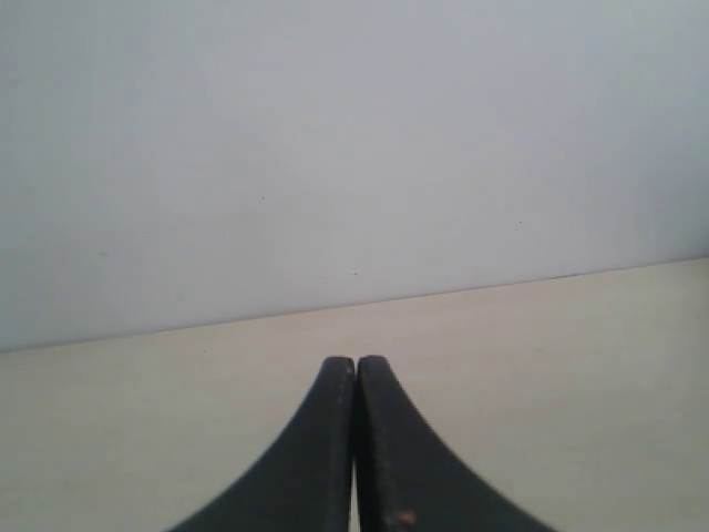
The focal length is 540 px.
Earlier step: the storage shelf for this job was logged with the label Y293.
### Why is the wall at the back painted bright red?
The wall isn't red; it's a pale bluish grey.

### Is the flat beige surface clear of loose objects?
Yes, it looks empty.

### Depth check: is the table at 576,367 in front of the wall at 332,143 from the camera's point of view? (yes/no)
yes

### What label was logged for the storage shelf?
The storage shelf was logged with the label Y293.

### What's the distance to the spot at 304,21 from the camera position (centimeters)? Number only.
56.0

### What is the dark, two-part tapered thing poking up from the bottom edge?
It's the robot's gripper, with its two fingers side by side.

